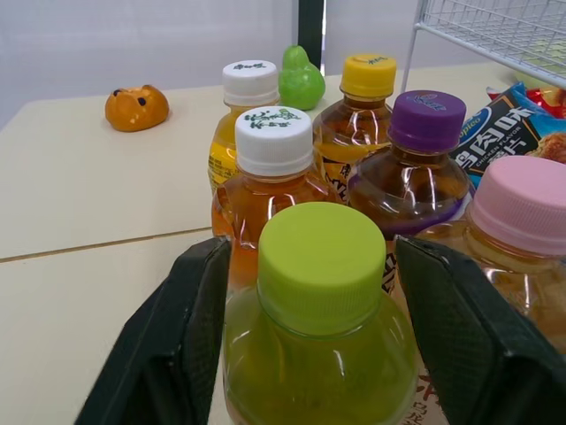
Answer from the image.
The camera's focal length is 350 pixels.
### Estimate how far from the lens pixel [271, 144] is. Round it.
Approximately 13 cm.

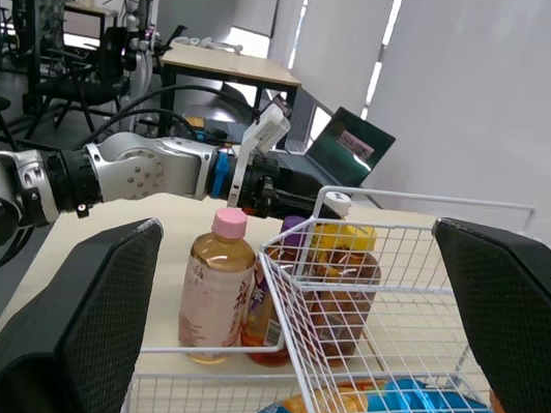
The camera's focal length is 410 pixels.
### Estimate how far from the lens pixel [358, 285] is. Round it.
Approximately 35 cm.

